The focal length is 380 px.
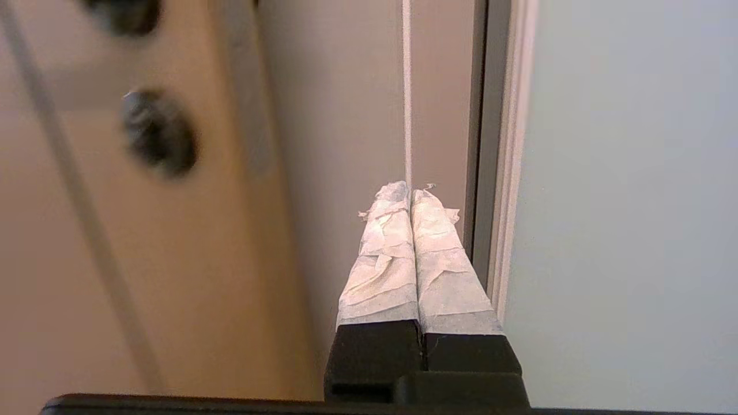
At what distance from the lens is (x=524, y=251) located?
435 millimetres

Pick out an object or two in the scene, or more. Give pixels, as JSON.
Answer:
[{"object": "brown side panel", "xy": [346, 115]}]
